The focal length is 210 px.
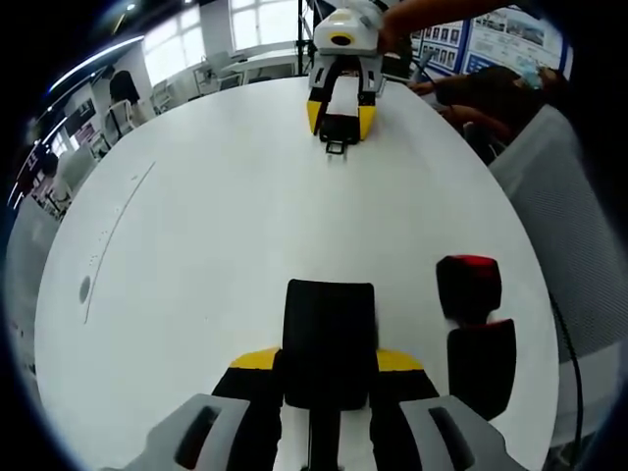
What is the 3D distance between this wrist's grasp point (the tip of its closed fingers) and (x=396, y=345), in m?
0.049

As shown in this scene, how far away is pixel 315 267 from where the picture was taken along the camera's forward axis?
0.518 ft

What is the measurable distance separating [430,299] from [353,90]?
0.483m

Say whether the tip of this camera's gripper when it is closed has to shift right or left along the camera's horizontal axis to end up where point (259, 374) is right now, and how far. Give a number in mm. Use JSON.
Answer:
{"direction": "left", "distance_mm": 31}

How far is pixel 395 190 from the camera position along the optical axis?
0.199m

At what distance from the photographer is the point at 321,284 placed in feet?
0.366

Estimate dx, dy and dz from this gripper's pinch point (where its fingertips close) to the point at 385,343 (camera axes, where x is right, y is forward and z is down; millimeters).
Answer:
(39, 13, 5)

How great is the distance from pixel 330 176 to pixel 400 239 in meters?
0.100

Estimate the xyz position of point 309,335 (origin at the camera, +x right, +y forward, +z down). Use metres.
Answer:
(-0.007, 0.099, 0.043)

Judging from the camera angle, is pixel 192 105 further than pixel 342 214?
Yes

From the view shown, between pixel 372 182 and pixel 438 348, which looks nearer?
pixel 438 348

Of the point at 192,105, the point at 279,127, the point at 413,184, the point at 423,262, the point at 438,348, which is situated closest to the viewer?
the point at 438,348

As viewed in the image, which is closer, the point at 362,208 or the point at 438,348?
the point at 438,348

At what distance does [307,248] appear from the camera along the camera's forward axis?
16.6 cm

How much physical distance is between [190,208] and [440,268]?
0.249m

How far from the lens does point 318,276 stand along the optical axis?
0.154 m

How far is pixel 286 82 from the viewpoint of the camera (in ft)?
1.436

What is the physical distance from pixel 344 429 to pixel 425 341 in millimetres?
84

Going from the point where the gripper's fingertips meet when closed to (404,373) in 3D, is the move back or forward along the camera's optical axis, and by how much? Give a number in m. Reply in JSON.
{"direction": "back", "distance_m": 0.043}

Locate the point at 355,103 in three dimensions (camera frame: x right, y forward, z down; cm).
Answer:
(6.4, 33.0, -29.1)

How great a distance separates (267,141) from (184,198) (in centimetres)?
13.5

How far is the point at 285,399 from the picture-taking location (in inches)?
3.47

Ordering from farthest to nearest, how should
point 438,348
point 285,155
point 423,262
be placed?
point 285,155 → point 423,262 → point 438,348

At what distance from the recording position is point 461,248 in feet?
0.540

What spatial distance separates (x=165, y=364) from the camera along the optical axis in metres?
0.114

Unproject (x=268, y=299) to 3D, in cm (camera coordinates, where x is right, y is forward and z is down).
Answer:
(-4.0, 14.5, 3.6)

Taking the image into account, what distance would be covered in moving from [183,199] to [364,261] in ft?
0.711
